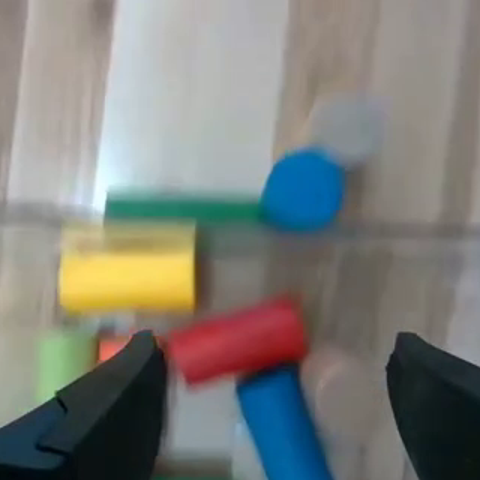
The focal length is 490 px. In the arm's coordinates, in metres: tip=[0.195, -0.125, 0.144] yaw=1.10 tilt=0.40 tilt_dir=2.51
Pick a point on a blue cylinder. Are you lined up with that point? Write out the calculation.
Blue cylinder: pixel (284, 440)
Where the gripper would land: (236, 329)
Gap right in the picture ≈ 0.021 m
Gap up in the picture ≈ -0.050 m
Picture right, in the arm's axes = (cos(yaw), sin(yaw)) = (cos(1.10), sin(1.10)) = (0.454, 0.891)
Picture up, in the arm's axes = (-sin(yaw), cos(yaw)) = (-0.891, 0.454)
Move = gap right × picture right + gap up × picture up = 0.021 × (0.454, 0.891) + (-0.050) × (-0.891, 0.454) = (0.054, -0.004) m
Goal = tip + move = (0.195, -0.125) + (0.054, -0.004) = (0.249, -0.129) m
Distance to move = √(0.054² + (-0.004)²) = 0.054 m
Lined up (within 0.02 m)? 0.054 ≥ 0.02, so no
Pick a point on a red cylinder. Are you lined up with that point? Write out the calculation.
Red cylinder: pixel (236, 341)
Where the gripper would land: (236, 329)
Gap right in the picture ≈ -0.001 m
Gap up in the picture ≈ -0.005 m
Picture right, in the arm's axes = (cos(yaw), sin(yaw)) = (cos(1.10), sin(1.10)) = (0.454, 0.891)
Picture up, in the arm's axes = (-sin(yaw), cos(yaw)) = (-0.891, 0.454)
Move = gap right × picture right + gap up × picture up = -0.001 × (0.454, 0.891) + (-0.005) × (-0.891, 0.454) = (0.004, -0.003) m
Goal = tip + move = (0.195, -0.125) + (0.004, -0.003) = (0.199, -0.128) m
Distance to move = √(0.004² + (-0.003)²) = 0.005 m
Lined up (within 0.02 m)? 0.005 < 0.02, so yes
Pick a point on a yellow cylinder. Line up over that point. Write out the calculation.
Yellow cylinder: pixel (126, 278)
Where the gripper would land: (236, 329)
Gap right in the picture ≈ -0.049 m
Gap up in the picture ≈ 0.023 m
Picture right, in the arm's axes = (cos(yaw), sin(yaw)) = (cos(1.10), sin(1.10)) = (0.454, 0.891)
Picture up, in the arm's axes = (-sin(yaw), cos(yaw)) = (-0.891, 0.454)
Move = gap right × picture right + gap up × picture up = -0.049 × (0.454, 0.891) + 0.023 × (-0.891, 0.454) = (-0.043, -0.033) m
Goal = tip + move = (0.195, -0.125) + (-0.043, -0.033) = (0.152, -0.158) m
Distance to move = √((-0.043)² + (-0.033)²) = 0.054 m
Already lined up (within 0.02 m)? 0.054 ≥ 0.02, so no
